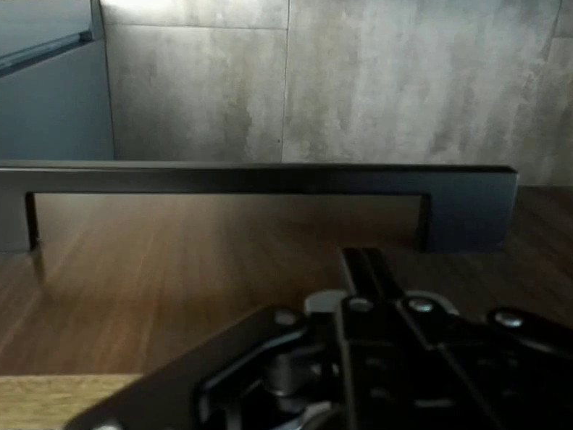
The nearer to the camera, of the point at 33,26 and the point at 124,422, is the point at 124,422.
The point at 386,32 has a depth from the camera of 91.6 cm.
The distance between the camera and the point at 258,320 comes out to 11.8 cm.
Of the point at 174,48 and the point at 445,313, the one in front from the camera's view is the point at 445,313.
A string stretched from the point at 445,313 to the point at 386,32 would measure 86.6 cm.
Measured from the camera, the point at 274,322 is 11.7 cm away.
